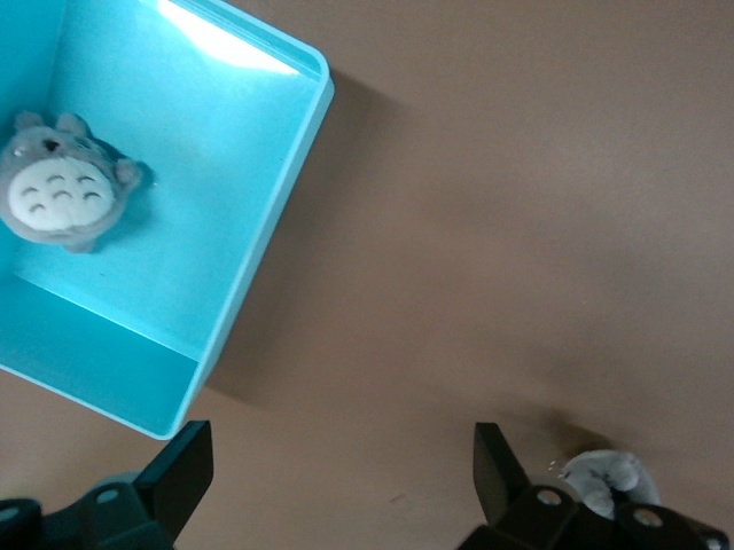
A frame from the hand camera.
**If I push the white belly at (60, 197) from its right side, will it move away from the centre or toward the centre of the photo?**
away from the centre

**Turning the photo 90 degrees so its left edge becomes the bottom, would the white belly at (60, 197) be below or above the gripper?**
below

